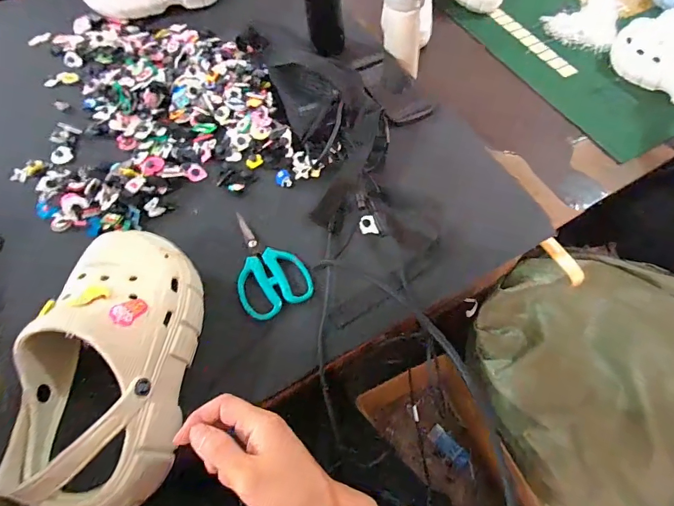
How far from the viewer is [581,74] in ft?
2.621

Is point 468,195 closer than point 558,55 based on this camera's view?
Yes

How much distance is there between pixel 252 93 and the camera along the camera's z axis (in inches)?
23.73

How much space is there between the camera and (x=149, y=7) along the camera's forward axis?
0.744m

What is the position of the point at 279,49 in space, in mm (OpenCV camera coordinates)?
(-95, -344, 666)

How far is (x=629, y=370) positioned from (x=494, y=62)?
26.82 inches

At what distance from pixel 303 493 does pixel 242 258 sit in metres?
0.284

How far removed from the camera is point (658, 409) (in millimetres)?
595

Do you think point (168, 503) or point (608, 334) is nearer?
point (168, 503)

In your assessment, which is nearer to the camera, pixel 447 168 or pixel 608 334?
pixel 447 168

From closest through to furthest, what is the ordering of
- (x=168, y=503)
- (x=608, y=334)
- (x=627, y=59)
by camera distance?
(x=168, y=503) < (x=608, y=334) < (x=627, y=59)

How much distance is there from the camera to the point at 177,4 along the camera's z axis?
0.761m

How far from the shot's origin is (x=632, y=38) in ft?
2.448

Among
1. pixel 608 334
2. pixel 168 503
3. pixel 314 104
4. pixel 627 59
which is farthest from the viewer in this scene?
pixel 627 59

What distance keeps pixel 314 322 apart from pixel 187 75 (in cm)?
45.5

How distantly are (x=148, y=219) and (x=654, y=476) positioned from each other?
0.867m

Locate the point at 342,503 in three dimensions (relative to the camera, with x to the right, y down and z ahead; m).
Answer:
(0.005, 0.182, 0.284)

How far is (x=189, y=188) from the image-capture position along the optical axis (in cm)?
57.3

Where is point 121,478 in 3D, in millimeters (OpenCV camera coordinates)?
(-170, 179, 326)

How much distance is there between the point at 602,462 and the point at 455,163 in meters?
0.577

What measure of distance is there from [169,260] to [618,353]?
28.89 inches

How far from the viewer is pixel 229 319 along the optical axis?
1.485 ft

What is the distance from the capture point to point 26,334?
1.089ft
